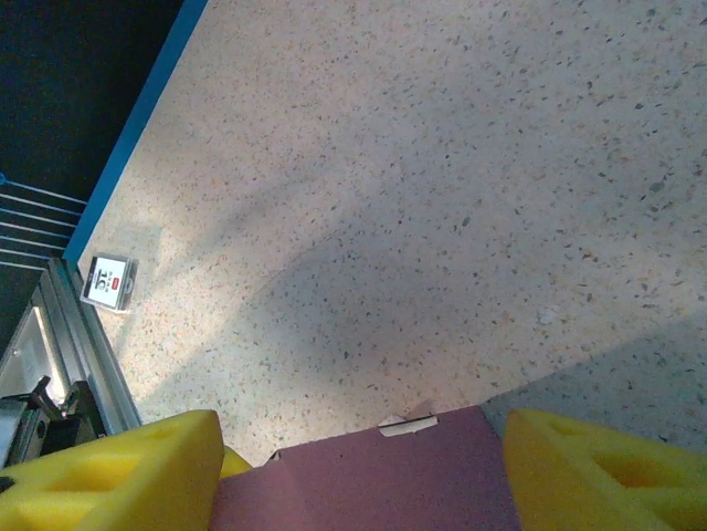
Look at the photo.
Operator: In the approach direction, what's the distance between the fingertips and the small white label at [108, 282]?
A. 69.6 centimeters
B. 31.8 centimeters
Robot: B
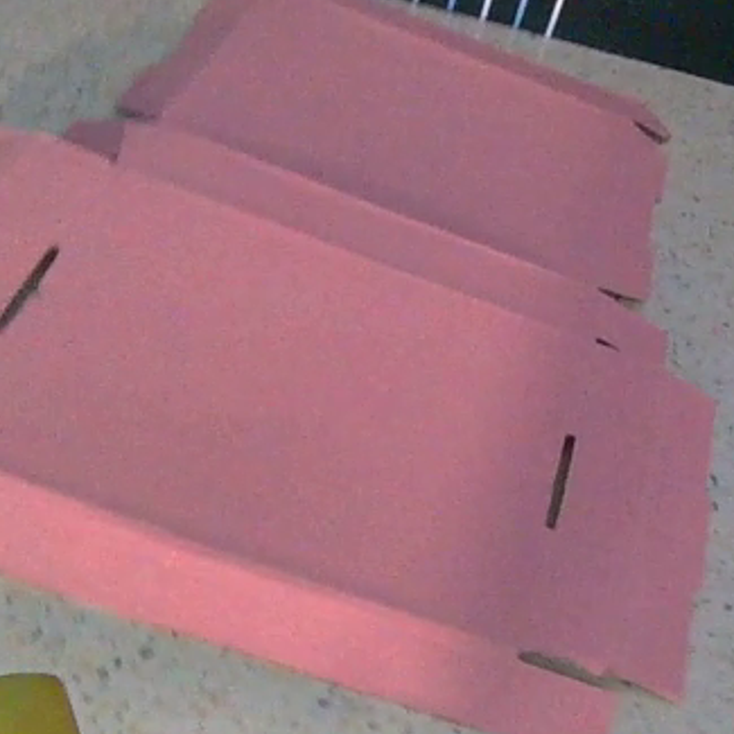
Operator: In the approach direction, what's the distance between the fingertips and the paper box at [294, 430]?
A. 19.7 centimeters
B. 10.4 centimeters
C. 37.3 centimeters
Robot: A
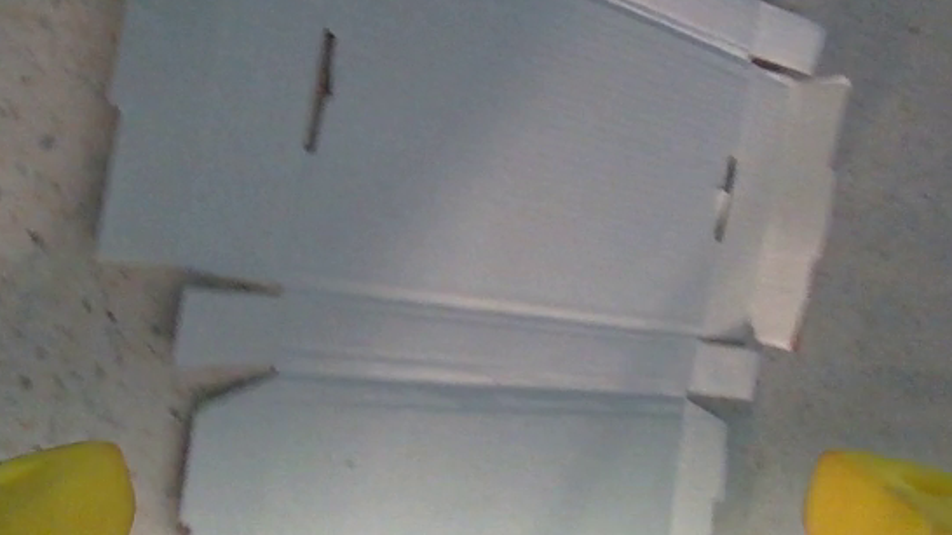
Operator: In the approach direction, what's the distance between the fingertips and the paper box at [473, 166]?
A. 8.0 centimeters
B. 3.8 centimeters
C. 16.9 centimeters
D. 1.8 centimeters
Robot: C
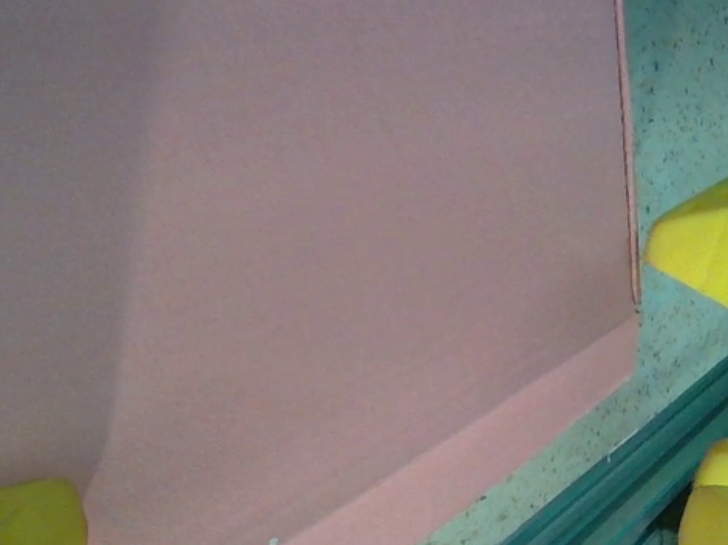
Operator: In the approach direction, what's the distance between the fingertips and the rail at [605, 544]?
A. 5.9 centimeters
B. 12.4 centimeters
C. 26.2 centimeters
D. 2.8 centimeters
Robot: B
